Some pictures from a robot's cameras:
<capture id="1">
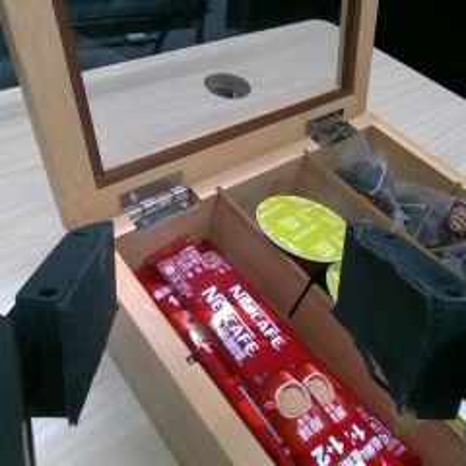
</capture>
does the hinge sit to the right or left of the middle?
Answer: left
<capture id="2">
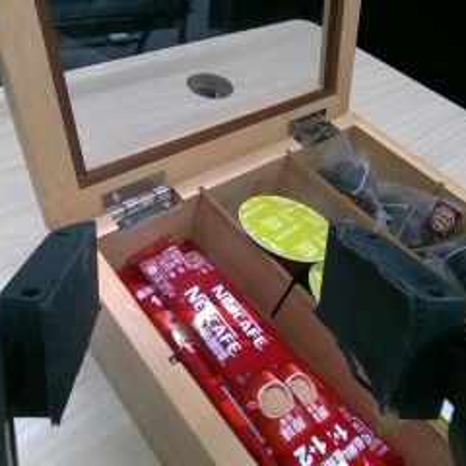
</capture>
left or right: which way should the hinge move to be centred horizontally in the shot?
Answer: right
